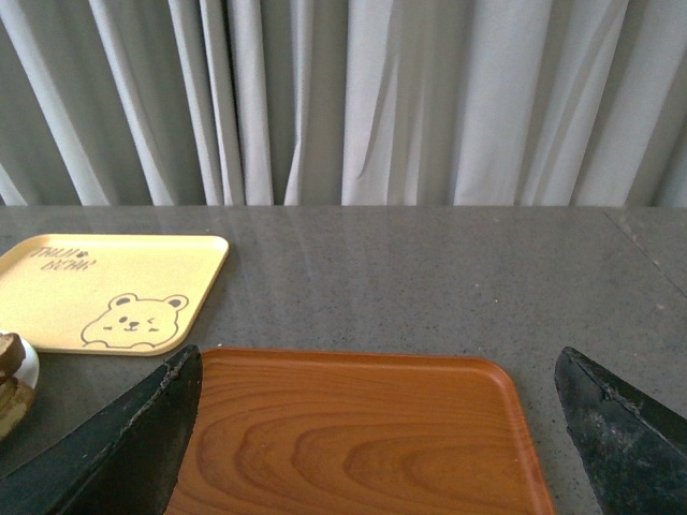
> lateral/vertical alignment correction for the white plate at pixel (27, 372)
Left 11.4 inches / down 8.0 inches.
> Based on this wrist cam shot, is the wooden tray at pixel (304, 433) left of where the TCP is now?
Yes.
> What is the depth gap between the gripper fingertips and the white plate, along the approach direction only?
7.8 inches.
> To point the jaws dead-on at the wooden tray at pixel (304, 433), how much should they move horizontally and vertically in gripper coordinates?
Left 1.6 inches / down 9.0 inches.
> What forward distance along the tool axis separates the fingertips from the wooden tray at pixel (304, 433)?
6.2 inches.
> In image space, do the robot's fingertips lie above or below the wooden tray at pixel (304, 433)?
Above.
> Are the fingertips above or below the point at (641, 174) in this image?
Below.
